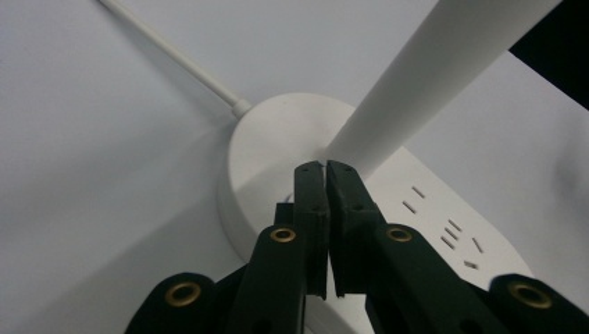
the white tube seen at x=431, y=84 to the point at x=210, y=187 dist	0.11 meters.
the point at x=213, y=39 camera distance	0.20 meters.
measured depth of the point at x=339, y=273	0.08 meters.
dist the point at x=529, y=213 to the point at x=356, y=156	0.21 meters.
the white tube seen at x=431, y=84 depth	0.09 meters.
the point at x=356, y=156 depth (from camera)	0.10 meters.
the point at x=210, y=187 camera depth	0.15 meters.
